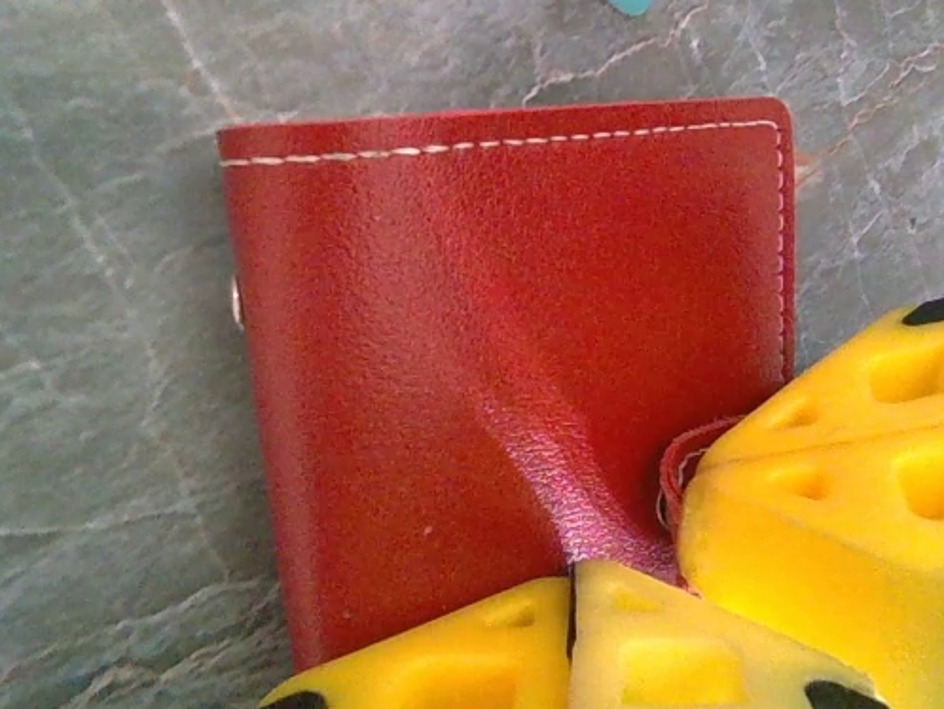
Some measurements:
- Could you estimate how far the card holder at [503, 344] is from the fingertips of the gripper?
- 3.6 centimetres
